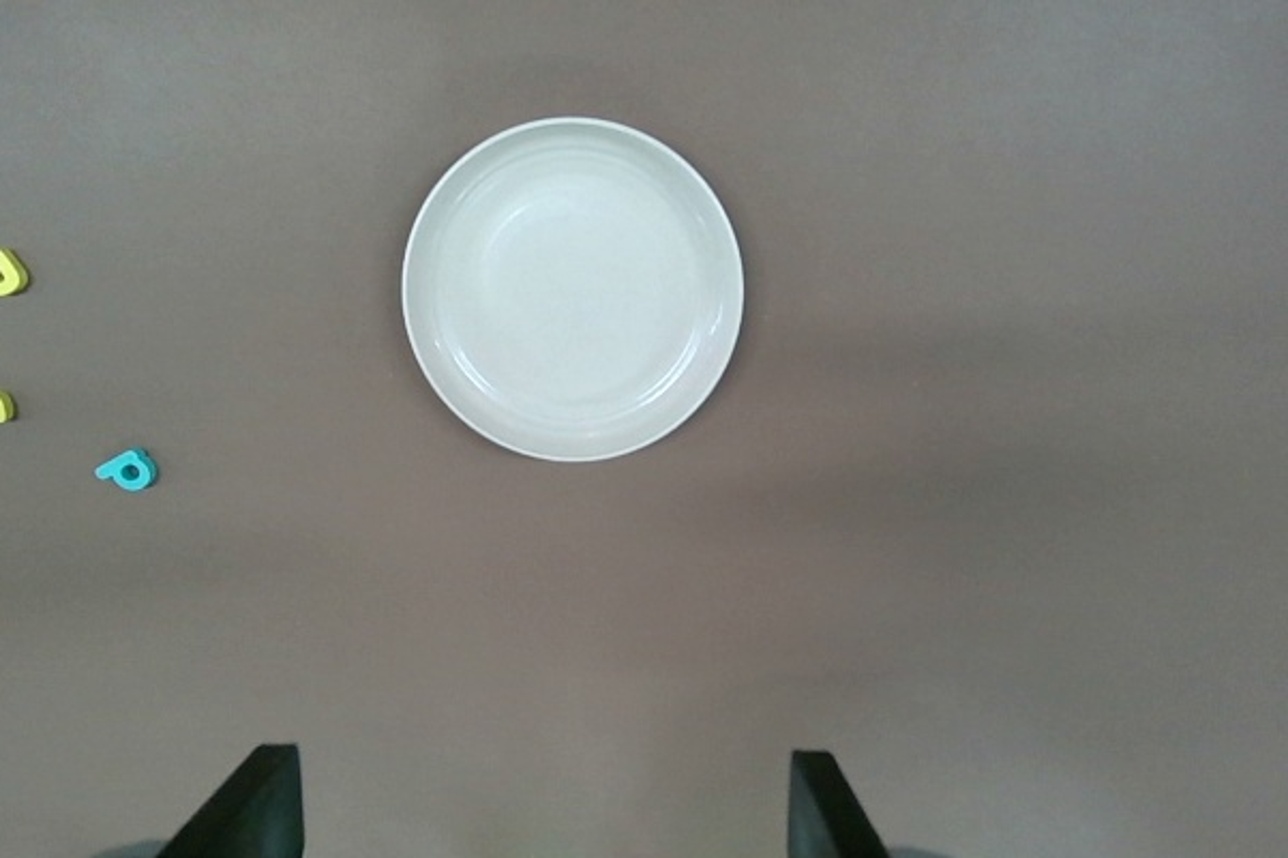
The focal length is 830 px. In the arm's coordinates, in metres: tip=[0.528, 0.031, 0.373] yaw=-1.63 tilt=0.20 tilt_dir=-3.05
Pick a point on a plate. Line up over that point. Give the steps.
Plate: at (575, 286)
Where the gripper would land: (565, 379)
Offset right in the picture ≈ 0.008 m
Offset up in the picture ≈ 0.058 m
Picture right, in the arm's axes = (cos(yaw), sin(yaw)) = (cos(-1.63), sin(-1.63)) = (-0.059, -0.998)
Picture up, in the arm's axes = (-sin(yaw), cos(yaw)) = (0.998, -0.059)
Move = offset right · picture right + offset up · picture up = 0.008 · (-0.059, -0.998) + 0.058 · (0.998, -0.059) = (0.057, -0.011) m
Goal = tip + move = (0.528, 0.031) + (0.057, -0.011) = (0.585, 0.020) m
Length of the move = √(0.057² + (-0.011)²) = 0.058 m
Lined up already (within 0.02 m)? 0.058 ≥ 0.02, so no
